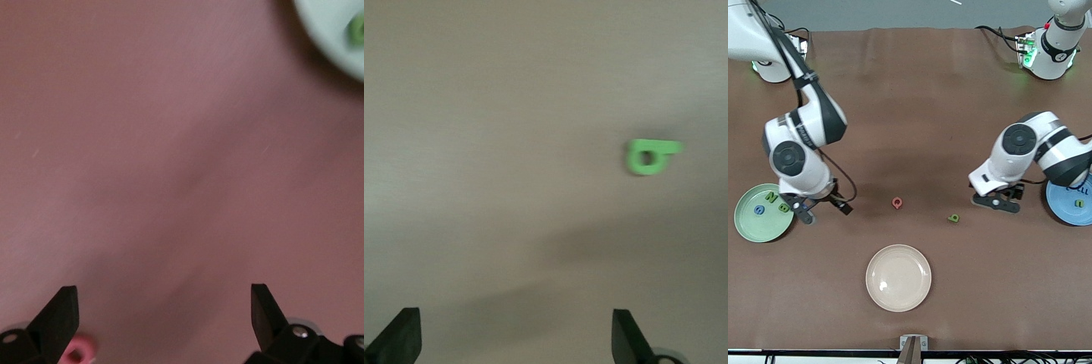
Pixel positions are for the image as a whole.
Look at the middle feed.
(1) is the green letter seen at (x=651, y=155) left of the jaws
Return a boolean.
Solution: false
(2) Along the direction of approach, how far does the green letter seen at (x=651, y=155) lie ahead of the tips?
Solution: roughly 2.6 inches
